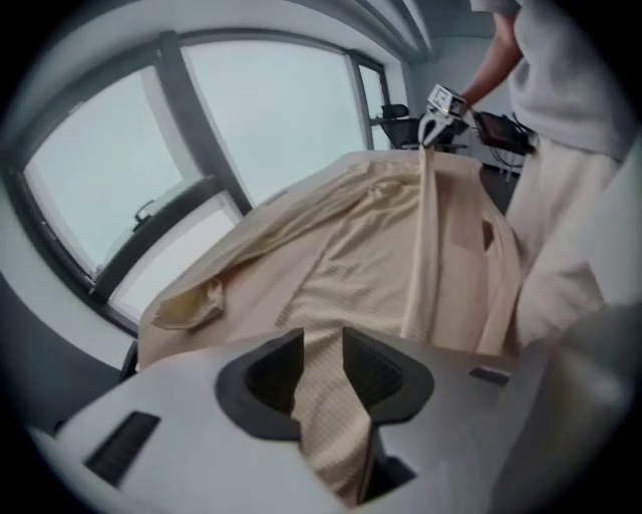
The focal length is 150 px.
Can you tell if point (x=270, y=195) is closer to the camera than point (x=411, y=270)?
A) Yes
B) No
B)
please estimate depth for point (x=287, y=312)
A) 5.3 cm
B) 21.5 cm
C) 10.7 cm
B)
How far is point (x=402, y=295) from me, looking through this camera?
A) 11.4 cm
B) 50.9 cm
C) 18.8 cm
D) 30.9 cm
C)
